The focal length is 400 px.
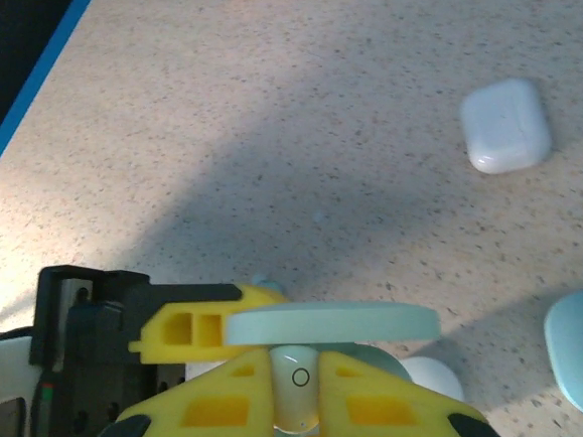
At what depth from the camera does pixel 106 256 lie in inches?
14.47

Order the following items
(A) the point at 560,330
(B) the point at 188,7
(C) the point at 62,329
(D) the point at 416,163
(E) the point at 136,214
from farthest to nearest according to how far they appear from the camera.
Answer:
(B) the point at 188,7, (E) the point at 136,214, (D) the point at 416,163, (A) the point at 560,330, (C) the point at 62,329

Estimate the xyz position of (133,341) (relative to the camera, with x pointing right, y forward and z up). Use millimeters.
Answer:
(-51, 125, -40)

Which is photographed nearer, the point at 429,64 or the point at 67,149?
the point at 429,64

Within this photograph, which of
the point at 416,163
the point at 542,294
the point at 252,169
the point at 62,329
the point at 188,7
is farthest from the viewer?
the point at 188,7

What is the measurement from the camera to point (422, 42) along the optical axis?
11.82 inches

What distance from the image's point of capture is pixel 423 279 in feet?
0.801

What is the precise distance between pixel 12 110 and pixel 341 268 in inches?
21.45

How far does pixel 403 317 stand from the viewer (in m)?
0.096

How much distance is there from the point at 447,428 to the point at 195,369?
0.860 feet

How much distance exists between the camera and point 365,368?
3.13 inches

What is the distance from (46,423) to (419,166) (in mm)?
243

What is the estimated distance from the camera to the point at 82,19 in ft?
1.761

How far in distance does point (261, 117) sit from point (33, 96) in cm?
38.7

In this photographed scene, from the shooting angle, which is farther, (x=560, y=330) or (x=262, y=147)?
(x=262, y=147)

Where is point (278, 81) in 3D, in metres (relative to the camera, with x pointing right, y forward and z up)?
(-0.011, 0.349, 0.121)

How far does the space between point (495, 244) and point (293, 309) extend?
0.604 ft

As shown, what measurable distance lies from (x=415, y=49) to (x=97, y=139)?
33.8cm

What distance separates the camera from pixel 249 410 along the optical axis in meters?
0.065

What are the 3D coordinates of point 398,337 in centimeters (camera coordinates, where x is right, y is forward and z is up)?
(2.5, 9.3, -2.8)

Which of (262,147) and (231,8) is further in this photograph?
(231,8)

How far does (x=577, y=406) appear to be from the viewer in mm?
178

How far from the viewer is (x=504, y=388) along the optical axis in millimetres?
208
